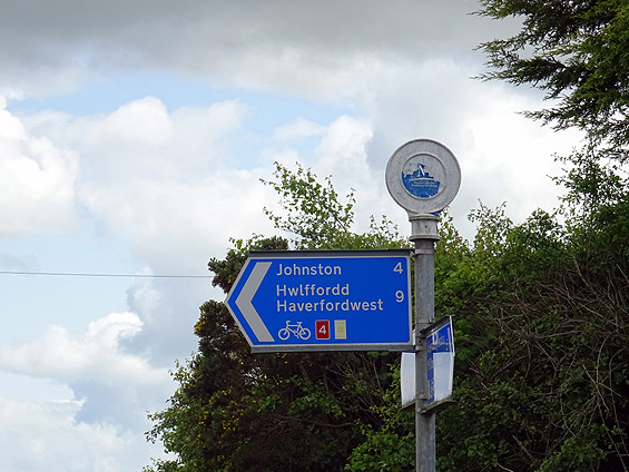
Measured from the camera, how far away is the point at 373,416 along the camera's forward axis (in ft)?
59.5

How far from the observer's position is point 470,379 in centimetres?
1355

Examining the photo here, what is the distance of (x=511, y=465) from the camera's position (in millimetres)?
12904

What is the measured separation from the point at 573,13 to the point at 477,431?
21.5ft

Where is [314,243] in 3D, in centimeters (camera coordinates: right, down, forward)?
(0, 14, 2031)

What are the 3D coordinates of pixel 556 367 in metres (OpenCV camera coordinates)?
(2.86, 1.56, 12.10)

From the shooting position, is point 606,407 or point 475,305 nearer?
point 606,407

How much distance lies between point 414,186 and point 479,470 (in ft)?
31.0

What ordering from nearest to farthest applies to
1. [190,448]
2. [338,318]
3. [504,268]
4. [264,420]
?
[338,318], [504,268], [264,420], [190,448]

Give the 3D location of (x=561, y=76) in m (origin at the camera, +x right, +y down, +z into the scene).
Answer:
(3.67, -2.37, 15.23)

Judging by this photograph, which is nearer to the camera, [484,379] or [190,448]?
[484,379]

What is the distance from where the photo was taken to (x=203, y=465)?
20.5m

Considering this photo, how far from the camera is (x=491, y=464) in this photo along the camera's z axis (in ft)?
42.5

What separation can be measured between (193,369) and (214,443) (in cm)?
383

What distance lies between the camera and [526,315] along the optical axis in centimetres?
1281

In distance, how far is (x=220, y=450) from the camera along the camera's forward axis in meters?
18.8

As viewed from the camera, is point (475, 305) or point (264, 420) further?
point (264, 420)

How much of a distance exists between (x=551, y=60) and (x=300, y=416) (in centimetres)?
741

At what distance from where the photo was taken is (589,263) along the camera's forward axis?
13.0m

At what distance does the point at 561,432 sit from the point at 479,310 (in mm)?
2441

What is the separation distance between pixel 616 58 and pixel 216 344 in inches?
389

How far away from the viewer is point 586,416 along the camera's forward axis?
11.8 meters

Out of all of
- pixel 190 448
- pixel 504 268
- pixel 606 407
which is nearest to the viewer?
pixel 606 407
